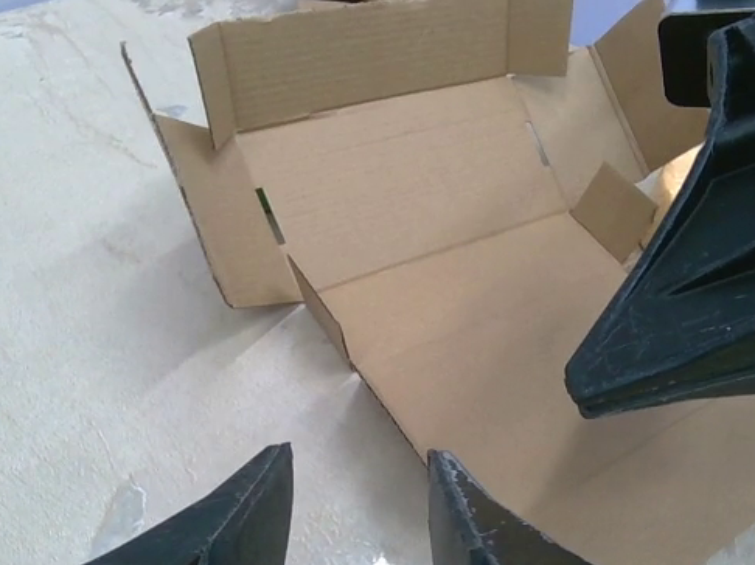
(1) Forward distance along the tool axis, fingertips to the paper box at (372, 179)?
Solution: 0.203 m
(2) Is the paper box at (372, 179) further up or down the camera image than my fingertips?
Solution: up
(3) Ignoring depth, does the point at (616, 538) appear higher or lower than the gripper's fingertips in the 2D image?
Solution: lower
